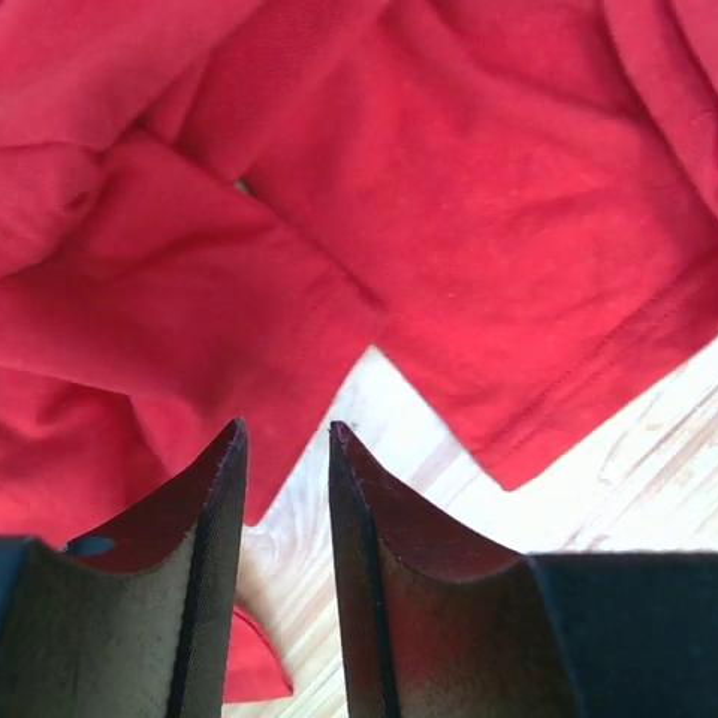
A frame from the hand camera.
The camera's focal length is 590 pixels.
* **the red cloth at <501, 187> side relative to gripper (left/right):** right
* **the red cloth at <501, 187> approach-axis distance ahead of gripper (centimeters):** 6.1
